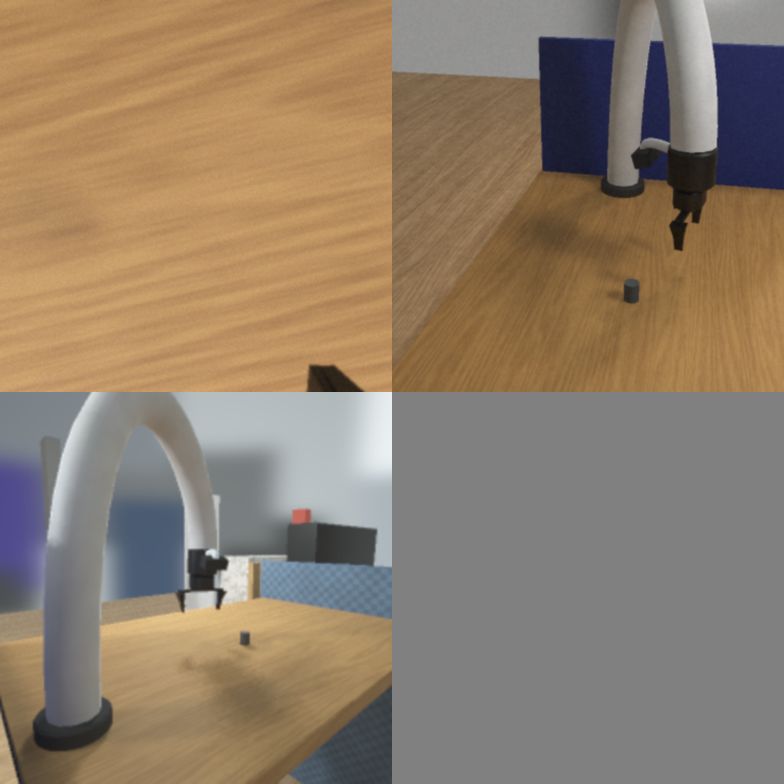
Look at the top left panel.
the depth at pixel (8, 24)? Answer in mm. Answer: 163
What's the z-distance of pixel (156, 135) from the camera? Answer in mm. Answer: 177
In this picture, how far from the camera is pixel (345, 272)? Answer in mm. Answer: 197
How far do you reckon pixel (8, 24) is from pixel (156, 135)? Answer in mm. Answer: 49
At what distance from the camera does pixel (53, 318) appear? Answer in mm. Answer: 189
